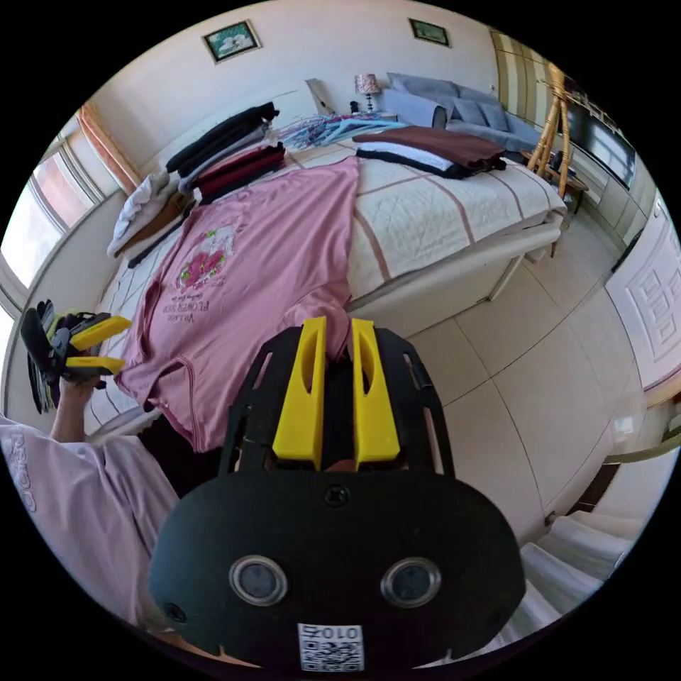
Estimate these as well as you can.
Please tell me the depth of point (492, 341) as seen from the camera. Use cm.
64.1 cm
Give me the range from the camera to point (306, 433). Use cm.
6.5 cm
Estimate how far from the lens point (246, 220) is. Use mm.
317 mm
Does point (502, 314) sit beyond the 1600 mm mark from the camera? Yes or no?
no
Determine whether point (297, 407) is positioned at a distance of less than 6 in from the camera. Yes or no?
yes
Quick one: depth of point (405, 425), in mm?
67 mm
